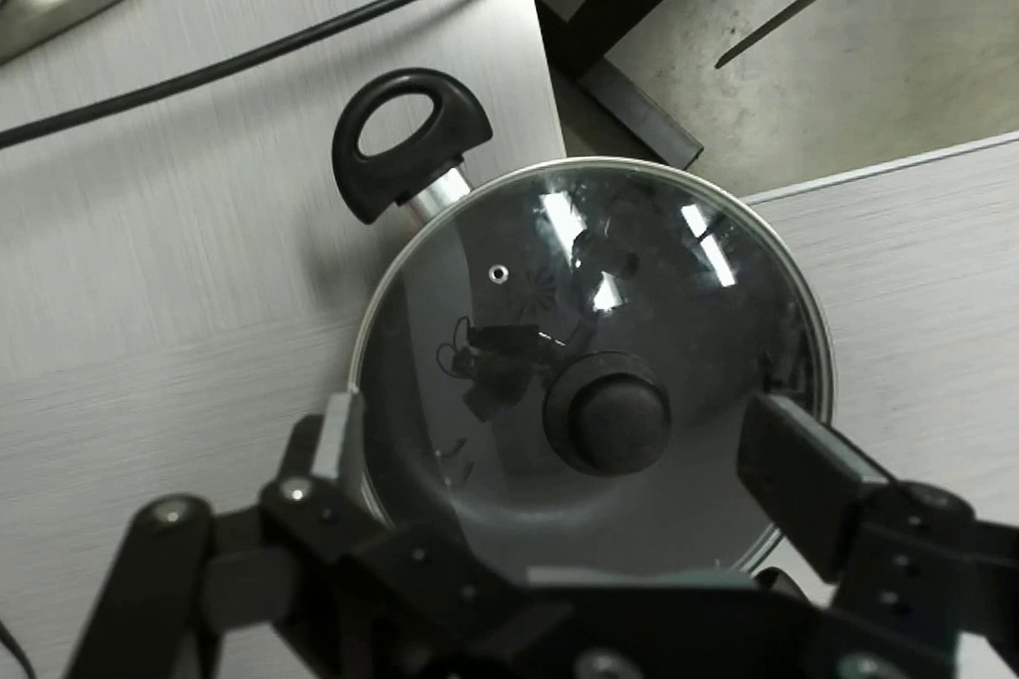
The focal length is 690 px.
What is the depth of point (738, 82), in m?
1.396
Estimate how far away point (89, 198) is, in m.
0.459
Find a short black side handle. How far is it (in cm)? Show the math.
Location: (455, 117)
Endpoints: (335, 179), (466, 86)
Size in the image = sqrt((466 - 335)^2 + (179 - 86)^2) = 161 px
Physical size: about 8.1 cm
Distance from the camera = focal length * physical size / size in the image = 690 * 8.1 / 161 = 34.7 cm
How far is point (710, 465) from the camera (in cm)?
36.2
